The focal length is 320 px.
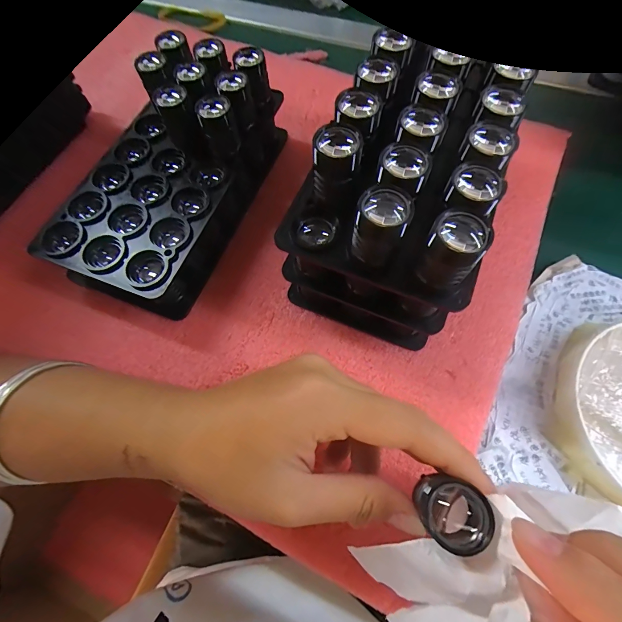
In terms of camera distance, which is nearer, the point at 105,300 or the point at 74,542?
the point at 105,300

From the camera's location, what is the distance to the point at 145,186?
224mm

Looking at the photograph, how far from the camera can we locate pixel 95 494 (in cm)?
72.2

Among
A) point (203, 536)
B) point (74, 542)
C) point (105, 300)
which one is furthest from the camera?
point (74, 542)

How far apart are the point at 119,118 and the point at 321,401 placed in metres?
0.353

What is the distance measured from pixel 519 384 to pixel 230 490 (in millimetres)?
189

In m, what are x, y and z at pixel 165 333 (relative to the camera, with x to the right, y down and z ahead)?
(-0.100, 0.016, 0.217)

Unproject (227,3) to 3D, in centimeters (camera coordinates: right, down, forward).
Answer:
(-10.2, -37.6, 38.9)

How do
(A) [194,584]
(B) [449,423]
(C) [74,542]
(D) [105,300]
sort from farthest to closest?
(C) [74,542]
(A) [194,584]
(D) [105,300]
(B) [449,423]

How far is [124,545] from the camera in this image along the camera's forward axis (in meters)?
0.771

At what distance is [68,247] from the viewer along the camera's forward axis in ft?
0.670

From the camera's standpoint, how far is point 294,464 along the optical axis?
13.0 centimetres

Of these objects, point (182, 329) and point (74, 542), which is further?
point (74, 542)

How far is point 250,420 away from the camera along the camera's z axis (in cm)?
13.2

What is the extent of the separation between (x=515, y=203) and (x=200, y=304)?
0.829 ft

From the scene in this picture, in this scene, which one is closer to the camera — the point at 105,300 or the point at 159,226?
the point at 159,226

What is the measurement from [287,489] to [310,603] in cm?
30.8

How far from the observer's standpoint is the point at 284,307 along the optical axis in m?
0.225

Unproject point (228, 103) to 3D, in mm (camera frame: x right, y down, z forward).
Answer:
(-53, -134, 206)

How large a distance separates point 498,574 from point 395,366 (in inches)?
4.45

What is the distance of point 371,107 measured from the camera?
0.151 meters

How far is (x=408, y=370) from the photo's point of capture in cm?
20.7
